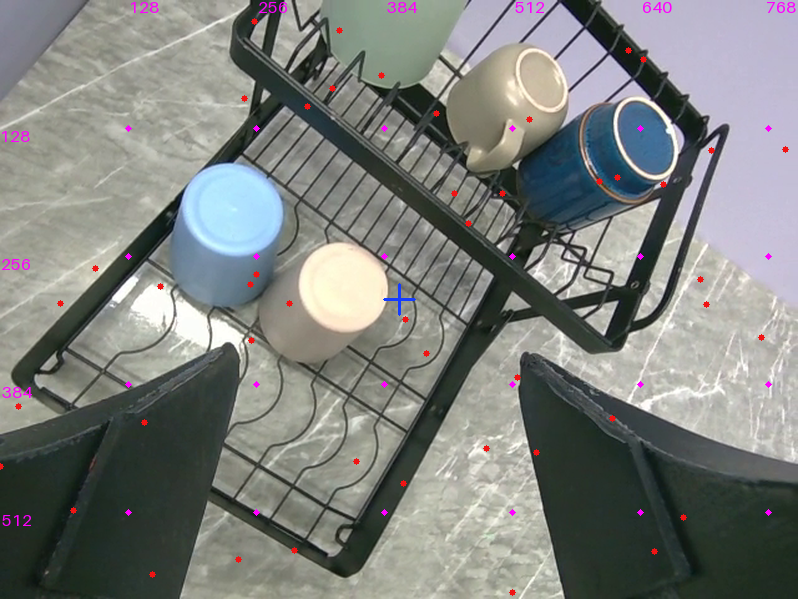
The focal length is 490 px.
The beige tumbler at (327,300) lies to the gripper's left.
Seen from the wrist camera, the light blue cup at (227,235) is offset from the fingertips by 10 cm left.
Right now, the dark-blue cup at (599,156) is 20 cm from the gripper tips.
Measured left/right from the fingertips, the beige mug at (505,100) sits 7 cm right.
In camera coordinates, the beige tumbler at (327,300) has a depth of 31 cm.
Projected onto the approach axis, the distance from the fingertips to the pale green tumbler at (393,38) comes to 19 cm.
